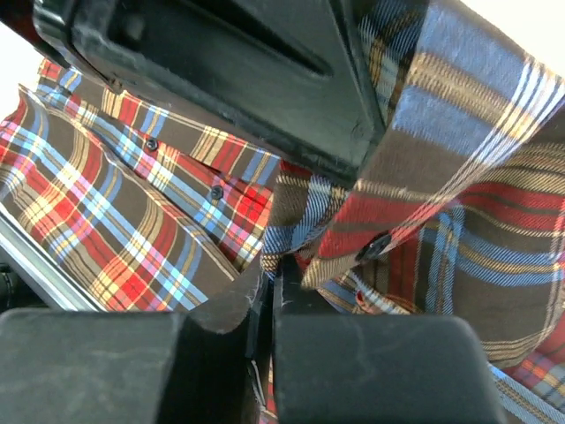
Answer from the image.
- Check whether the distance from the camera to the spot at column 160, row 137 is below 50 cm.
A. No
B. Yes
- B.
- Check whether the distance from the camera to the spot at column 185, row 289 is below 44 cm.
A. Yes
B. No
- A.
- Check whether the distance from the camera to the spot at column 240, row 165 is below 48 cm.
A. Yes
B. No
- A.
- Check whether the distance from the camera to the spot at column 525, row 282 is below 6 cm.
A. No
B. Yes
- A.
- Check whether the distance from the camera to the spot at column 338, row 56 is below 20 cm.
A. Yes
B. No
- A.
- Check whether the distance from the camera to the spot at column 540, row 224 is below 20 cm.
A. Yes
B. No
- A.
